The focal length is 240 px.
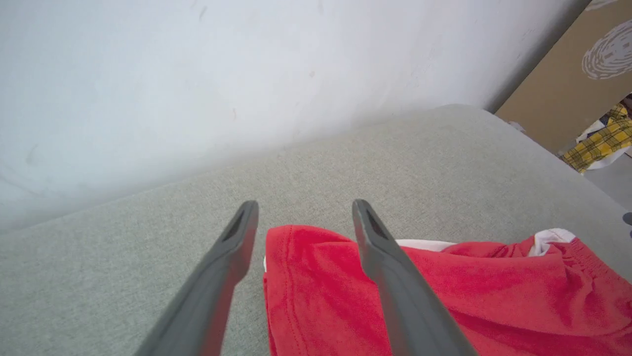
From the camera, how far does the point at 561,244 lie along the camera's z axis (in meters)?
0.223

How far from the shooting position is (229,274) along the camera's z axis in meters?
0.075

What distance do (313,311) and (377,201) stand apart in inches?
5.52

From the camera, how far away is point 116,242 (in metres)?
0.199

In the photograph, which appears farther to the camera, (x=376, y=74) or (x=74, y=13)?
(x=376, y=74)

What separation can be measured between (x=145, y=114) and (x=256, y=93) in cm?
14.1

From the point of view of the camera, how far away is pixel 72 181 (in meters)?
0.289

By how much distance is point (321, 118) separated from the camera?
1.495 ft

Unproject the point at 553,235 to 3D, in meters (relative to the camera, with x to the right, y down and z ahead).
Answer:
(0.236, 0.046, 0.230)

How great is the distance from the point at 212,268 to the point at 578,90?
1122mm

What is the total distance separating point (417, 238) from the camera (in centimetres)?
24.6

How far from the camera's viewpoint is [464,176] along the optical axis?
1.100 ft

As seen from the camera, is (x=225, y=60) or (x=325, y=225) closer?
(x=325, y=225)

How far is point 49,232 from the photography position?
0.198 metres

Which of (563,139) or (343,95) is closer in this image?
(343,95)

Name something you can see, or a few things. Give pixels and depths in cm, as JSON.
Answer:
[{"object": "pale wall", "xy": [197, 74], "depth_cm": 28.0}, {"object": "garment", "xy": [316, 277], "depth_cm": 19.1}]

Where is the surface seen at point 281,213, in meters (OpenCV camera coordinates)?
(-0.033, 0.024, 0.242)
